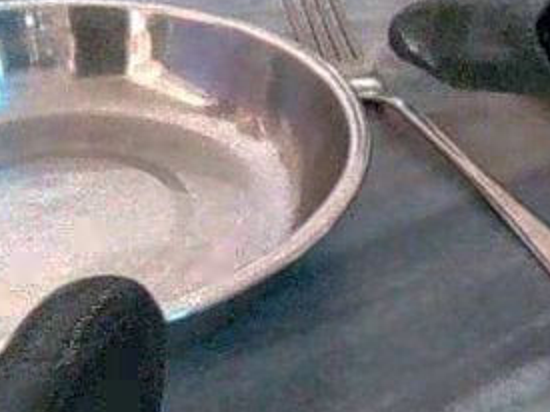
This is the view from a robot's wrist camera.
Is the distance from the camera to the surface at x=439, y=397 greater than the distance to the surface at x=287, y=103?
No
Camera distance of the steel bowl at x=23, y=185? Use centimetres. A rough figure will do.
Looks like 23 centimetres.
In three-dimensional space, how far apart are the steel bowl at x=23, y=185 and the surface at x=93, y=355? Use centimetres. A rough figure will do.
Estimated: 16 centimetres.
